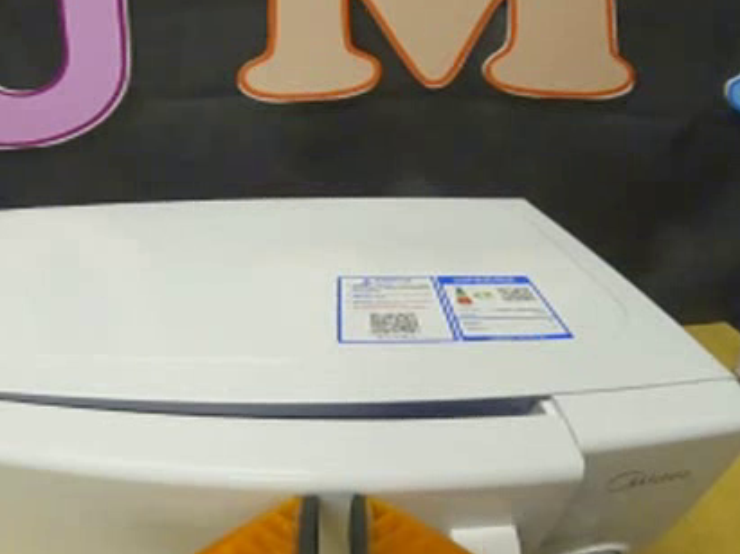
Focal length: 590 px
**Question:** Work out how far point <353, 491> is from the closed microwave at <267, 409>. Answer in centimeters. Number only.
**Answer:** 4.0

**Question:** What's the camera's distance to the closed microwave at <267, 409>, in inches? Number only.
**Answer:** 6.5

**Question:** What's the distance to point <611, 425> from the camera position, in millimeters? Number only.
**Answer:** 156

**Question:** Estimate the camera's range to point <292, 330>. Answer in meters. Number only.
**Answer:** 0.203

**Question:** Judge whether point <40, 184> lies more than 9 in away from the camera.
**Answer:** yep

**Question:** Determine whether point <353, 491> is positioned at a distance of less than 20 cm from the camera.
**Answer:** yep

